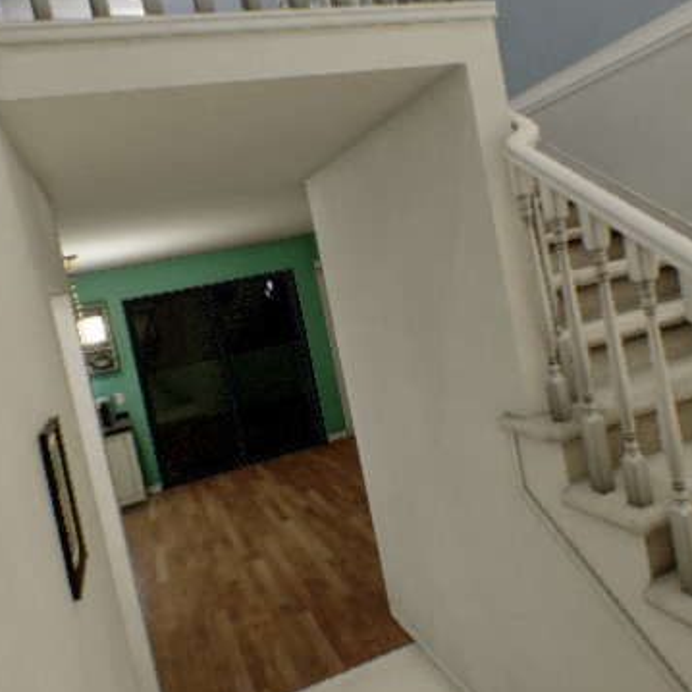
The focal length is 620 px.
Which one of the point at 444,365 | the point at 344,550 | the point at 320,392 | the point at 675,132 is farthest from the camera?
the point at 320,392

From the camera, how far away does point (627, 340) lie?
218cm

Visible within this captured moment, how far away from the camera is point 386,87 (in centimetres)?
187

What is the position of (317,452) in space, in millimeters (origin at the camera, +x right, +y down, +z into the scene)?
(-337, 1214, 7249)

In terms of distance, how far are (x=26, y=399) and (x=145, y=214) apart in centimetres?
256

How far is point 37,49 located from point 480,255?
1325mm

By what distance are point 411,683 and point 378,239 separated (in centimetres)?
210

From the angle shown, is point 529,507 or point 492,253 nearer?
point 492,253

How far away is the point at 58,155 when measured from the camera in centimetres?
190

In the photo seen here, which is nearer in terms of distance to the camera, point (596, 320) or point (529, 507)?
point (529, 507)

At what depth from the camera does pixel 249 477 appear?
22.3 feet

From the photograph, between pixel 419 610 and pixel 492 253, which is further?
pixel 419 610

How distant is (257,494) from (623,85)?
4.82 m

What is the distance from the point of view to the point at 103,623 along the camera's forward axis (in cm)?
141

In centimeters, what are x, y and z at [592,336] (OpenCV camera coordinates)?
(84, -4, 210)

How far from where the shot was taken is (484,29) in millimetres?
1791

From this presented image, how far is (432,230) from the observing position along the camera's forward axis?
7.14 feet

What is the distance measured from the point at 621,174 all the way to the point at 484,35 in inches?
55.0

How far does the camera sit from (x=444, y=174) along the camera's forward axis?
6.63ft

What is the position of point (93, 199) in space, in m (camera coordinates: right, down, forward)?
(-1.12, -0.65, 2.69)

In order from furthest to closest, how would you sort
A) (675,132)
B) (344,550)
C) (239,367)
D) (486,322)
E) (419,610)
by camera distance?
(239,367), (344,550), (419,610), (675,132), (486,322)

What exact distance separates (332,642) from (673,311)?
8.14 feet

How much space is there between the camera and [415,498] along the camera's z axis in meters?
2.90
